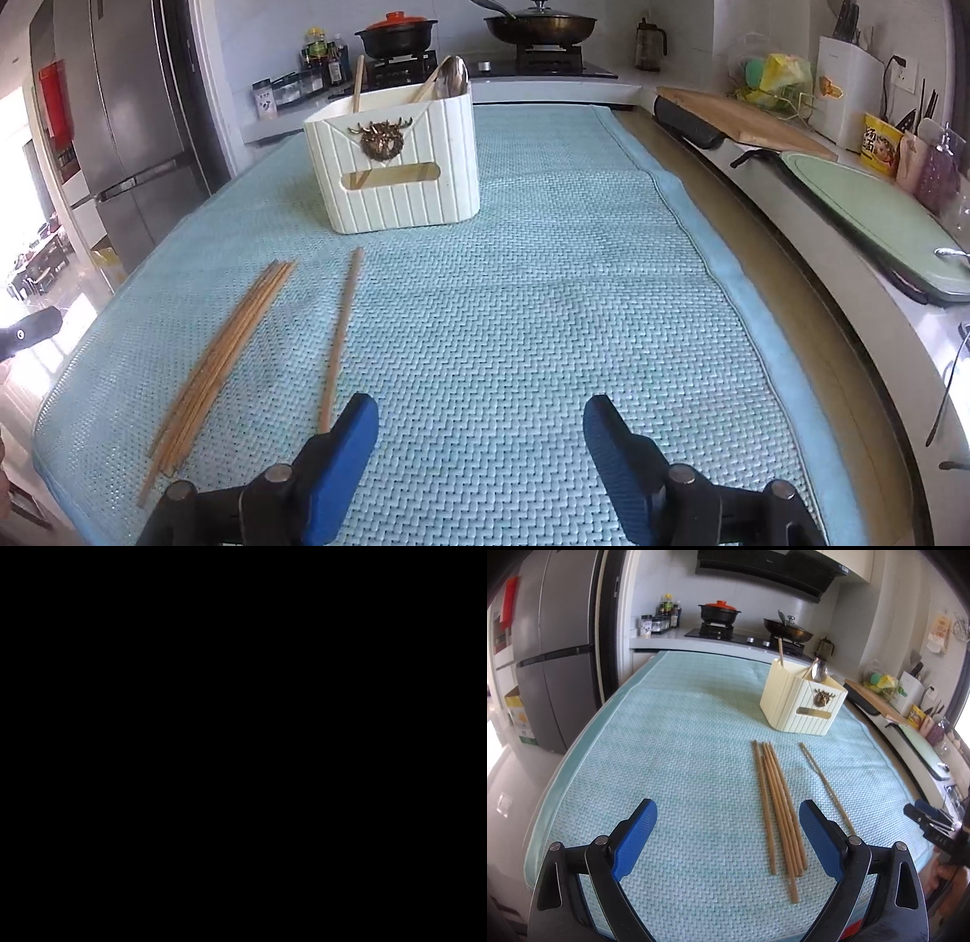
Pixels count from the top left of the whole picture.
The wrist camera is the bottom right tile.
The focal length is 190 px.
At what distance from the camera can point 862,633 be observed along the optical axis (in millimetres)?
757

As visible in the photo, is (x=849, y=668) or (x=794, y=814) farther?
(x=849, y=668)

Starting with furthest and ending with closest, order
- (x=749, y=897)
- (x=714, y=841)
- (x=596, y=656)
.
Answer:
(x=596, y=656), (x=714, y=841), (x=749, y=897)

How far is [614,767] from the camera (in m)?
0.237

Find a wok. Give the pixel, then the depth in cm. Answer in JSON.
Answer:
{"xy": [789, 629], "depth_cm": 82.3}

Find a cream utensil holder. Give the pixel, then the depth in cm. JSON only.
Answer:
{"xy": [801, 700], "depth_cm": 33.3}

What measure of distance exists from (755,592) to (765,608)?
0.146 metres

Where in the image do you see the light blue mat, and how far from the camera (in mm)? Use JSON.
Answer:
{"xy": [683, 737], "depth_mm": 318}

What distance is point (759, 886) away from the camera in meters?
0.156

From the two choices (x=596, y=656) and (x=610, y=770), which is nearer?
(x=610, y=770)

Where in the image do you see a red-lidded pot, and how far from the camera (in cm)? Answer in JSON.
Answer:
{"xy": [720, 612], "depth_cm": 80.0}

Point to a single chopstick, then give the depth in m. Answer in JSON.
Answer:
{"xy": [826, 785], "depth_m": 0.286}

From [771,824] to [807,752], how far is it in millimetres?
185

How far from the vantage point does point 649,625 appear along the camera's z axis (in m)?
0.686

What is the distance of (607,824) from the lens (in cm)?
17.5

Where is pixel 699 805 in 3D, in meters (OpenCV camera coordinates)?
(-0.034, 0.071, 0.225)

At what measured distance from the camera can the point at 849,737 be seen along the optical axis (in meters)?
0.445

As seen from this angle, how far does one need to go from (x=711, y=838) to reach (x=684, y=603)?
1398 mm

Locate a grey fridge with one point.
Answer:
(553, 649)

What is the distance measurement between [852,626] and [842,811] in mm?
1264

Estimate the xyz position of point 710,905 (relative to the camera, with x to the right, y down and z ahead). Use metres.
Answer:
(-0.016, 0.152, 0.134)

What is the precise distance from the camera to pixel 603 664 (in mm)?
664

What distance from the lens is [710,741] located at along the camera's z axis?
1.054 feet
